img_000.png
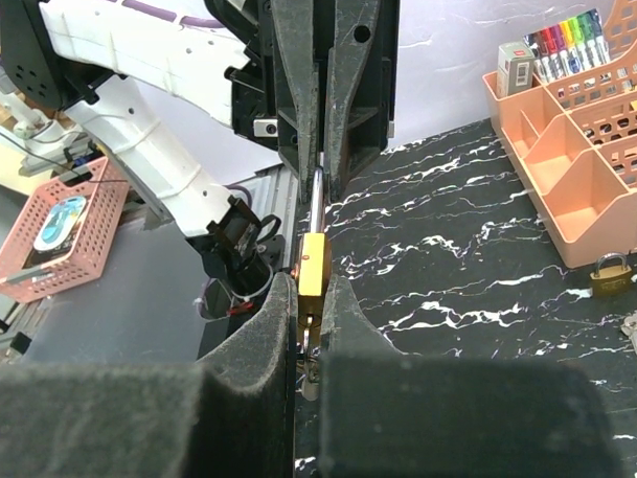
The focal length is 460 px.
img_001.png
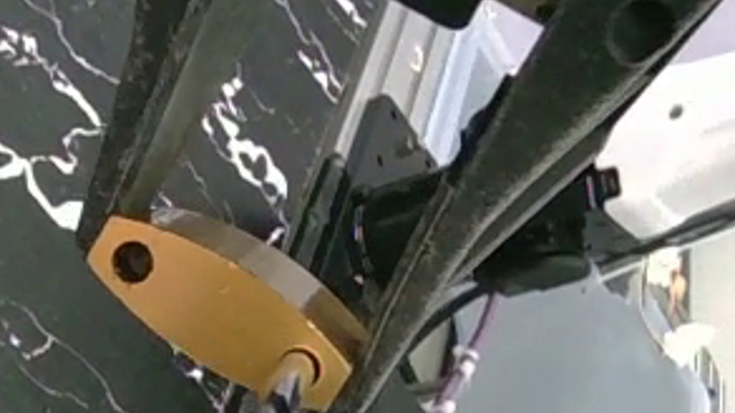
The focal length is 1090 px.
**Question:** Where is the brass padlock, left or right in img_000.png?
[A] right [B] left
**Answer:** [A] right

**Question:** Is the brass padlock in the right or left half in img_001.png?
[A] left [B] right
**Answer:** [A] left

